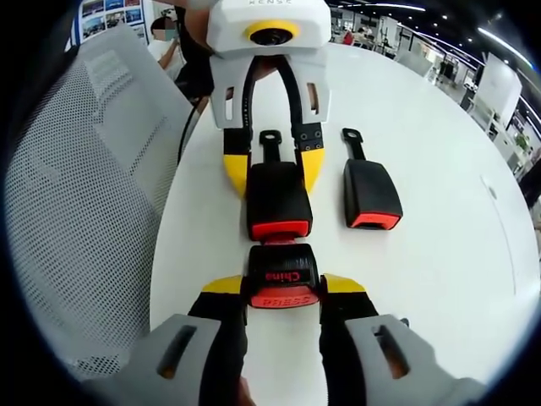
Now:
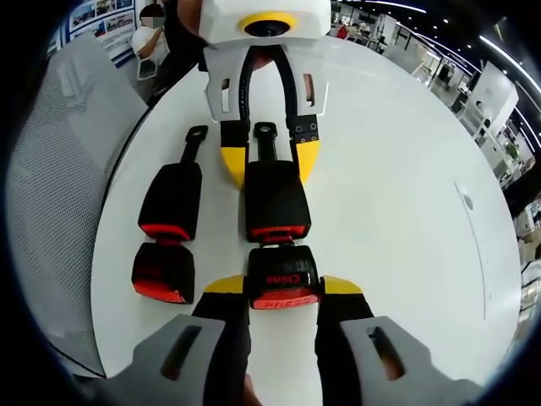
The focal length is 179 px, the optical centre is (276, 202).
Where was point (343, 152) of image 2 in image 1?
[400, 152]
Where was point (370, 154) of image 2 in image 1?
[418, 153]
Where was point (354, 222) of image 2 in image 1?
[422, 210]
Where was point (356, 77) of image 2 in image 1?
[385, 83]
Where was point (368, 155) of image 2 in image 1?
[417, 154]
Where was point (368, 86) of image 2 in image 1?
[398, 92]
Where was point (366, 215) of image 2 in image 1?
[428, 204]
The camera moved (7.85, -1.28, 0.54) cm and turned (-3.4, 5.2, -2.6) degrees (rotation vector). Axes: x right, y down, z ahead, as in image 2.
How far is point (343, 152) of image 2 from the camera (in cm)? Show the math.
Same point in image 1: (400, 152)
Lens distortion: too large to triangulate
Estimated depth ≈ 21.4 cm
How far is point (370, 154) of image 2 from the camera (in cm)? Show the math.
Same point in image 1: (418, 153)
Lens distortion: too large to triangulate
Estimated depth ≈ 21.9 cm
